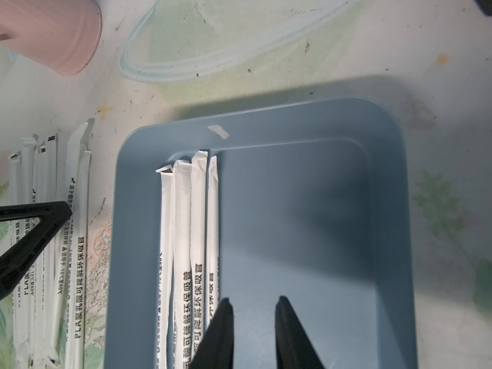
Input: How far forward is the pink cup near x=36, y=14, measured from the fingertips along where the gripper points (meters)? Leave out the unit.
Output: 0.182
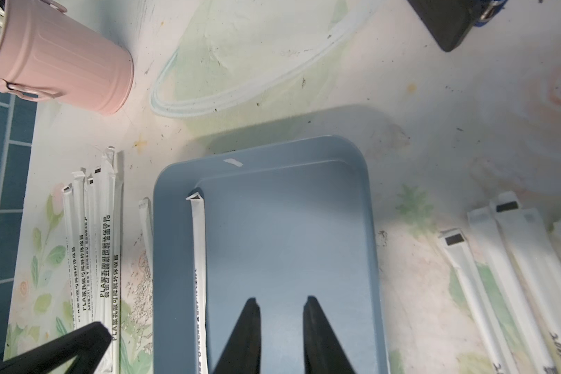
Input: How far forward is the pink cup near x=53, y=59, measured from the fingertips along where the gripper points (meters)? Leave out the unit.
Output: 0.198
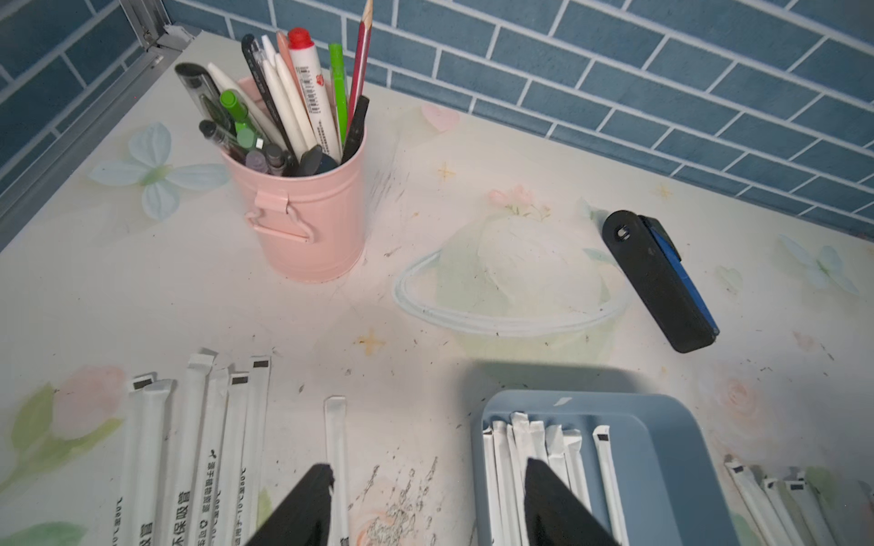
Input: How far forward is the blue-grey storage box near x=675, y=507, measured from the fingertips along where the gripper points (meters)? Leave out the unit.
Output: 0.088
